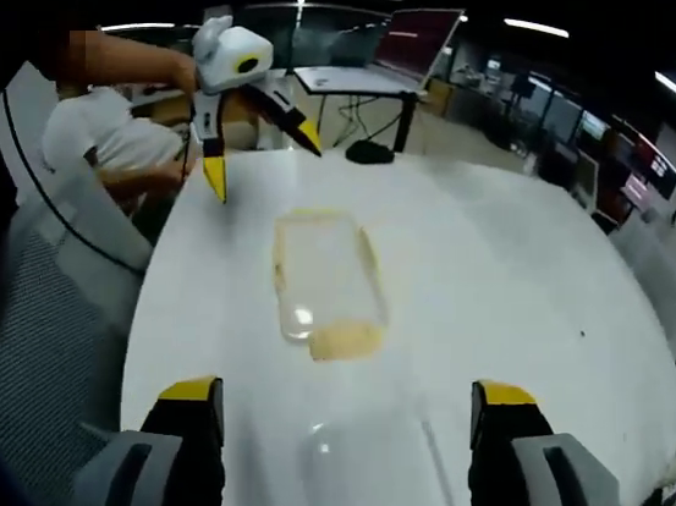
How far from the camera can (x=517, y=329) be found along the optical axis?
0.815ft

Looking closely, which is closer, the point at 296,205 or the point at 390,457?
the point at 390,457

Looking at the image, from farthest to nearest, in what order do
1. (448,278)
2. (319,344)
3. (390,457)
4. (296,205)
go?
(296,205) → (448,278) → (319,344) → (390,457)

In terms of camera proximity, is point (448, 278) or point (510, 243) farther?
point (510, 243)

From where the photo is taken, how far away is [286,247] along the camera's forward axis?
303mm

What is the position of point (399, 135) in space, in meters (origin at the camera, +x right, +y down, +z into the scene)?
(0.188, -0.371, 0.734)

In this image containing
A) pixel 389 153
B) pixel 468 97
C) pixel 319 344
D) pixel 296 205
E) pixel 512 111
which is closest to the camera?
pixel 319 344

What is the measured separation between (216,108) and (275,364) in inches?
10.58

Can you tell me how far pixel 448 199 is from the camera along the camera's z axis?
0.430 meters

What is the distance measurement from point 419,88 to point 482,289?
445mm

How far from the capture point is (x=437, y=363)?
217 mm

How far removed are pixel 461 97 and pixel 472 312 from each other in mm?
4958

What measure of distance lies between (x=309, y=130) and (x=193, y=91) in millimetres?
153

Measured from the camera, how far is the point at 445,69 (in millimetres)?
3831

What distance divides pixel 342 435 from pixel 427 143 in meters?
3.104

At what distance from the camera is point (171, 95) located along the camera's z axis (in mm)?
1272

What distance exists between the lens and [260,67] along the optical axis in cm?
21.5

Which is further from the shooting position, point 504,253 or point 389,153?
point 389,153

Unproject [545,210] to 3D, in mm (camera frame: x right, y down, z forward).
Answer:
(531, -119, 501)

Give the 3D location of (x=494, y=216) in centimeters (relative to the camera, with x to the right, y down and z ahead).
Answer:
(29.1, -7.1, 41.7)

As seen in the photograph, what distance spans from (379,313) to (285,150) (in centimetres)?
39.6

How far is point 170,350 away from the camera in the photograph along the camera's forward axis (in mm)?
196

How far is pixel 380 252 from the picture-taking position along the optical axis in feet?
1.030
